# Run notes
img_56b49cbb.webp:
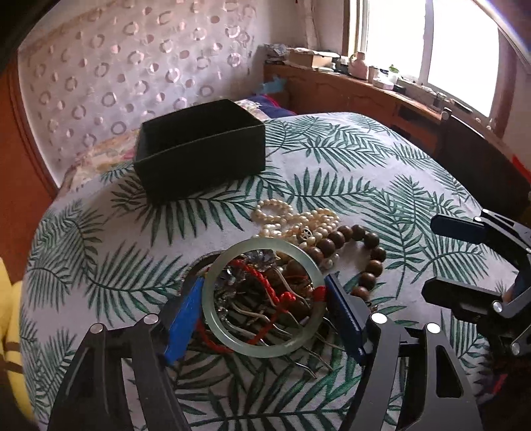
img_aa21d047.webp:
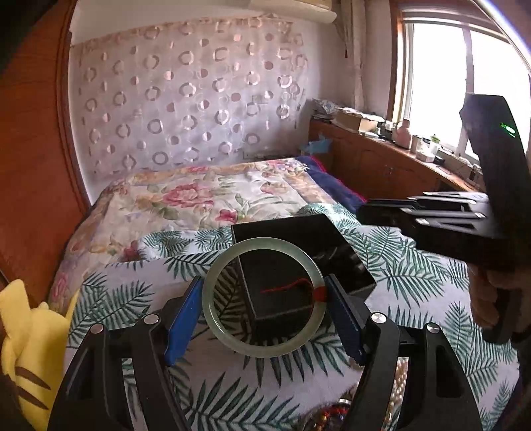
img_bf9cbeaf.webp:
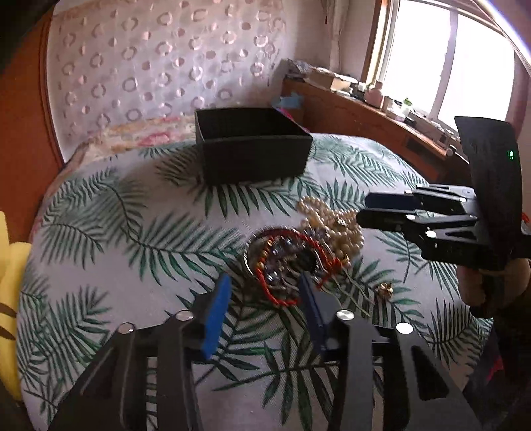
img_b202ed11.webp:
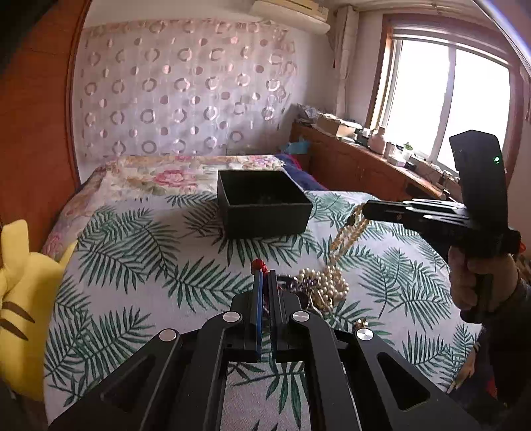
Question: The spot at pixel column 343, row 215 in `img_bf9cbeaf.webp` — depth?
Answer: approximately 19 cm

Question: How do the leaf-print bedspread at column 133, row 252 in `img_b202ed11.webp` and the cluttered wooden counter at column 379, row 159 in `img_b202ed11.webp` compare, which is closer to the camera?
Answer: the leaf-print bedspread

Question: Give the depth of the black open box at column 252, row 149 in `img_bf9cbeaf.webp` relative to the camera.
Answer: approximately 20 cm

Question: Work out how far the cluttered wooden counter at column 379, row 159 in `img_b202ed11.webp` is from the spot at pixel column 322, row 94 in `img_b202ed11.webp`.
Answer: approximately 133 cm

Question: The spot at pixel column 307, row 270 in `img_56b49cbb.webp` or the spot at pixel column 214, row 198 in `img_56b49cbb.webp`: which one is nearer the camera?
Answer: the spot at pixel column 307, row 270 in `img_56b49cbb.webp`

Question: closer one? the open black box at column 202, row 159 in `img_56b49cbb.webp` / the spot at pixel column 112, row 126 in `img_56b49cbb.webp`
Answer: the open black box at column 202, row 159 in `img_56b49cbb.webp`

